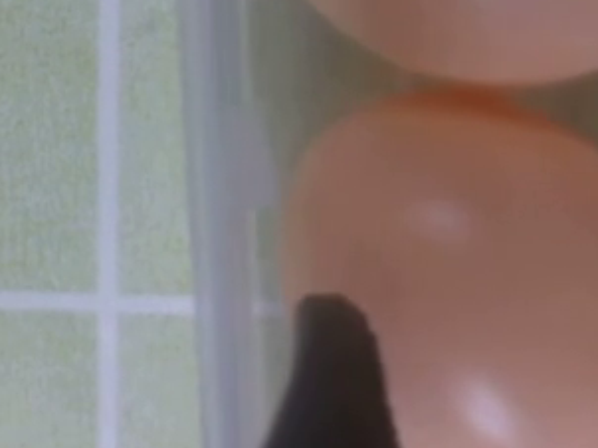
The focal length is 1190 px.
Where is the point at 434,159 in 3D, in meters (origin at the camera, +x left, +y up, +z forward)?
(-0.015, 0.007, 0.140)

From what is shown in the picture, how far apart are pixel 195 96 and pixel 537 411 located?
0.205 feet

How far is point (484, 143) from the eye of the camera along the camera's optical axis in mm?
141

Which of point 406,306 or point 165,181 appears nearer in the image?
point 406,306

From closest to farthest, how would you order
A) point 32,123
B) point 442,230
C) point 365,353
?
point 365,353 → point 442,230 → point 32,123

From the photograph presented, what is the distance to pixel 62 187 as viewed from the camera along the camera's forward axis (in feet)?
0.552

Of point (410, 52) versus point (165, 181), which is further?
point (165, 181)

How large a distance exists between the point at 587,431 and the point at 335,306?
0.039 metres

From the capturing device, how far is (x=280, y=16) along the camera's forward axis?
161 mm

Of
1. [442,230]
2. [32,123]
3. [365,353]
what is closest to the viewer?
[365,353]

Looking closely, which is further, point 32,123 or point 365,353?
point 32,123

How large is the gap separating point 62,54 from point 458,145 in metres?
0.058

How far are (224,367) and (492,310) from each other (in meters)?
0.052

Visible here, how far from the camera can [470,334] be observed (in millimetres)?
136

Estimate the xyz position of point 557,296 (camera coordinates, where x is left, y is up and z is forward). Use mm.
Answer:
(-28, -8, 136)

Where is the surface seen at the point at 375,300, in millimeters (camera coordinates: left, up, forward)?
(-9, -9, 138)

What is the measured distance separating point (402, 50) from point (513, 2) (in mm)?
14

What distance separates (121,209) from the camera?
6.68 inches

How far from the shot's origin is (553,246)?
137 millimetres

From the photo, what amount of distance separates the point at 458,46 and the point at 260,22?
0.119 feet

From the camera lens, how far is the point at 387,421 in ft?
0.297

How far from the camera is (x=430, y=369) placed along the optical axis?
137mm

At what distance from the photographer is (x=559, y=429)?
13.8cm
